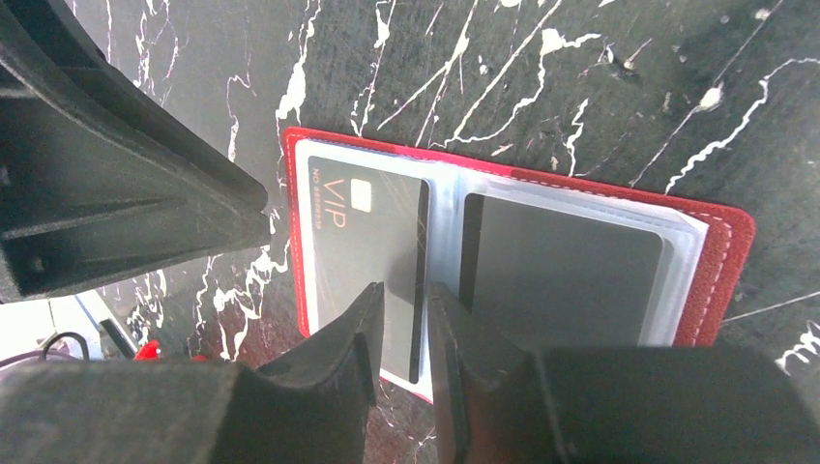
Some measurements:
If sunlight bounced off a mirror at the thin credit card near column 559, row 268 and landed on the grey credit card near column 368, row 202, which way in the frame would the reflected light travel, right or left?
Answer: left
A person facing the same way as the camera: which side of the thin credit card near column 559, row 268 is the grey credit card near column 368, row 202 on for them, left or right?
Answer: left
